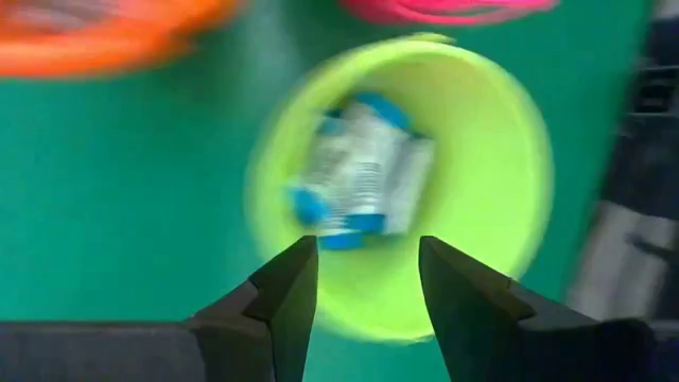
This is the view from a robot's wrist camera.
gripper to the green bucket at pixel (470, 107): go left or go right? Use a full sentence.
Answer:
To reach the green bucket at pixel (470, 107), the hand has to go right.
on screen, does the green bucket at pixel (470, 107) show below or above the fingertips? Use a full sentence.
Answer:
The green bucket at pixel (470, 107) appears above the fingertips in the picture.
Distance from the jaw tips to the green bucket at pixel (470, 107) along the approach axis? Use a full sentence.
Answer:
The fingertips would draw level with the green bucket at pixel (470, 107) after a forward move of 9.7 centimetres.
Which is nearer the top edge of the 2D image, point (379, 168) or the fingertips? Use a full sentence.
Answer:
Point (379, 168) is nearer the top of the 2D image than the fingertips.
